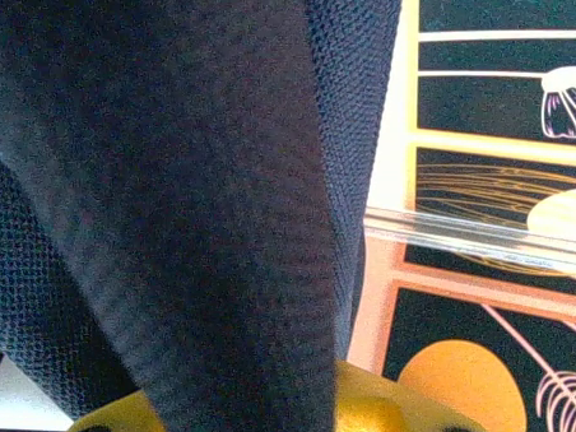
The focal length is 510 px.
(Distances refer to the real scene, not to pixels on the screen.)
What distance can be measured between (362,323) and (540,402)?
27.2 centimetres

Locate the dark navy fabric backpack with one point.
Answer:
(168, 133)

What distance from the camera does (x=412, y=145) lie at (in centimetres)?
67.3

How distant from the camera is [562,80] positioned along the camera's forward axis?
0.495m

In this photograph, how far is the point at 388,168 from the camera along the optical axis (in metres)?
0.750

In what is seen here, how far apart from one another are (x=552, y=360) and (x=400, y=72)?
513mm

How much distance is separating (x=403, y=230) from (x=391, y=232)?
2.0cm

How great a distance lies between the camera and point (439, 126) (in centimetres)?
61.8

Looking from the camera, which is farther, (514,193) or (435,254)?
(435,254)

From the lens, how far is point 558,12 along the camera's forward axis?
1.385ft

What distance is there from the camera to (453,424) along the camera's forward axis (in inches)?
2.67

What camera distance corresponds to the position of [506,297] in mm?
823

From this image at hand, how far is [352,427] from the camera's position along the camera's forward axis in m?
0.076

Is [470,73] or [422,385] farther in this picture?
[422,385]

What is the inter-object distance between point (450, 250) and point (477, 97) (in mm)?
369

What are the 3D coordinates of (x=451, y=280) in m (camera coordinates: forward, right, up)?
(0.847, 0.266, -0.105)

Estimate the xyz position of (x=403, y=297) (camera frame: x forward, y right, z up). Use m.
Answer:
(0.850, 0.188, -0.133)

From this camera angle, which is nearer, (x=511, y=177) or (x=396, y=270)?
(x=511, y=177)
